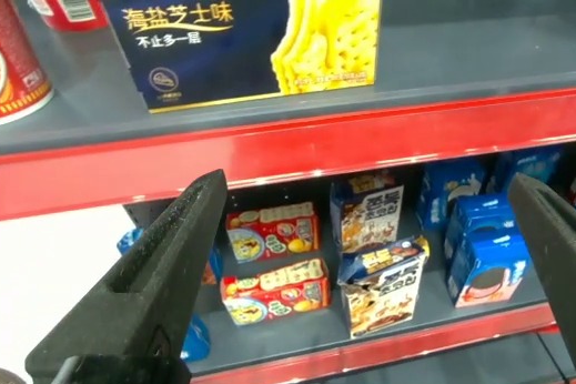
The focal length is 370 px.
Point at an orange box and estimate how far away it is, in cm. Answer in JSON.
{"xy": [285, 292], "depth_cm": 52.6}
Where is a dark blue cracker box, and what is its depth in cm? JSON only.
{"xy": [492, 264], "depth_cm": 51.0}
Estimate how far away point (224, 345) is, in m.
0.550
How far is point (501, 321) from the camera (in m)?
0.589
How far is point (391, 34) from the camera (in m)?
0.322
